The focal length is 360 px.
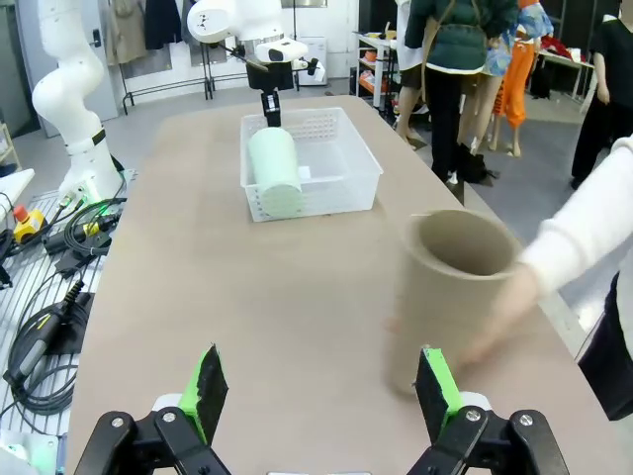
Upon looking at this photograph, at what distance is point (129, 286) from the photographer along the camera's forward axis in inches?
17.69

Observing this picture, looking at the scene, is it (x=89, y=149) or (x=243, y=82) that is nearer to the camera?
(x=89, y=149)

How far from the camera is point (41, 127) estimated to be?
3347 millimetres

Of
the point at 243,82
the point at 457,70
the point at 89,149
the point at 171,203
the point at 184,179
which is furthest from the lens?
the point at 243,82

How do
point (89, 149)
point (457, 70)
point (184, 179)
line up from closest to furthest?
point (184, 179) < point (89, 149) < point (457, 70)

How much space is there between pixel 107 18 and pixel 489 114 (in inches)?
137.56

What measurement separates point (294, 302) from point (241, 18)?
0.497m

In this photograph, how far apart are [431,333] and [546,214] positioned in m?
2.210

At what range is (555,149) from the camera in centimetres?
273.7

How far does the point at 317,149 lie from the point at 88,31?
3.514 meters

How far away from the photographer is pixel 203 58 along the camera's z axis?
3330 mm

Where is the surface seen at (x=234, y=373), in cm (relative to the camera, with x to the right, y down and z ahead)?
(-9.2, 13.3, 35.9)

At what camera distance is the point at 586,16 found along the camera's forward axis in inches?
134.24

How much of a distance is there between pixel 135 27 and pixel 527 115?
13.883 ft

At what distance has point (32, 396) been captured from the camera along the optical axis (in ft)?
1.419

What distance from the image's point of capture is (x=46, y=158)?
265.0 cm

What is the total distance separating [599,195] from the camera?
0.985 ft

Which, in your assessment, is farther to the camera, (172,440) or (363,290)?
(363,290)

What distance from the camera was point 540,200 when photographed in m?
2.101

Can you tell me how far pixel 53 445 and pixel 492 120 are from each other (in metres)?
3.219

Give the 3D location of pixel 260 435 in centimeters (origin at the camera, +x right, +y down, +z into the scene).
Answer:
(-5.8, 18.0, 30.8)

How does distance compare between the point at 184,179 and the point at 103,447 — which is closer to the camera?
the point at 103,447

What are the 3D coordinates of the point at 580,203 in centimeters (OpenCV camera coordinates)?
(27.8, -4.8, 31.2)
